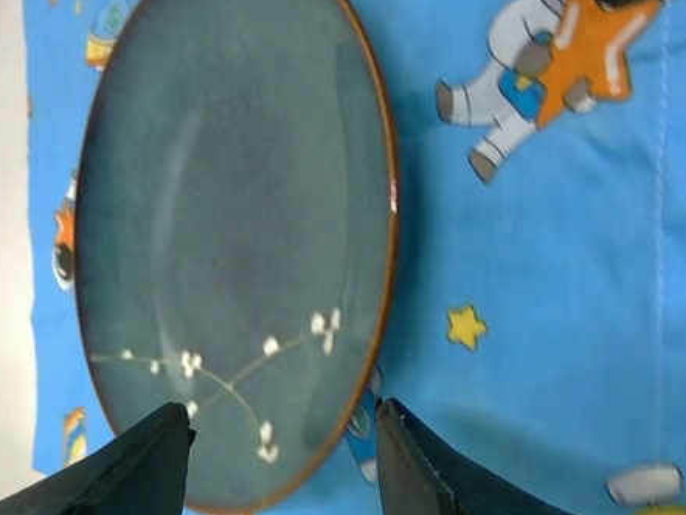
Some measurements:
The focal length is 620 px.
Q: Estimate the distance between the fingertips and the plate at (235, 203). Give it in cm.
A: 12.4 cm
